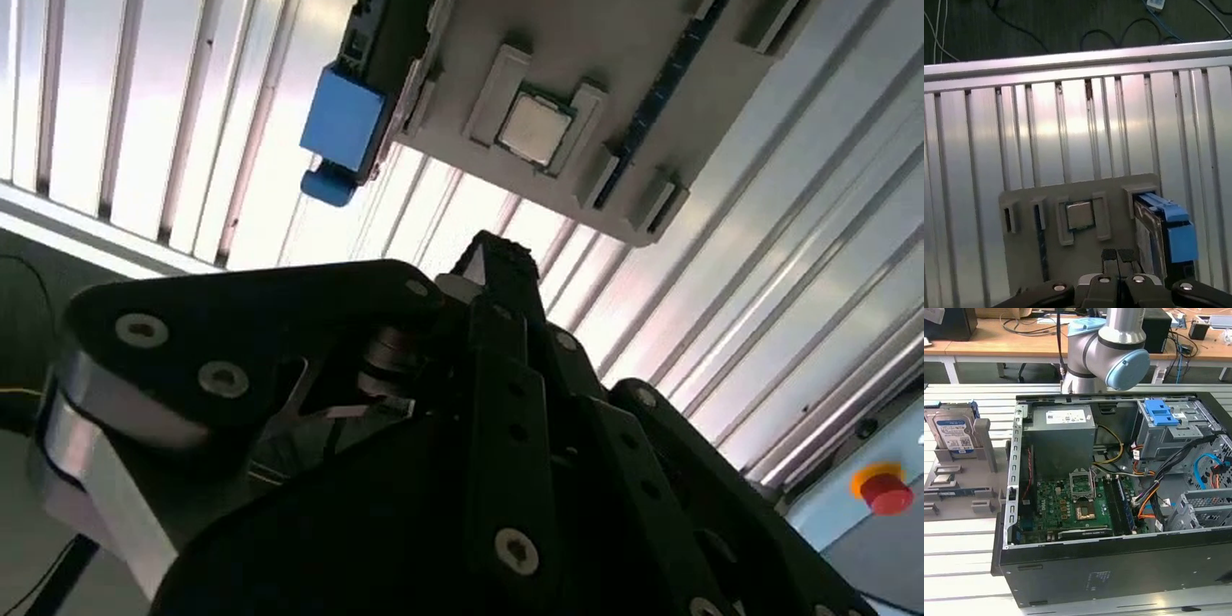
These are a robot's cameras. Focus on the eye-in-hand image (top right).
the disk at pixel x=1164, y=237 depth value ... 0.210m
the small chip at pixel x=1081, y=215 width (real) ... 0.031m
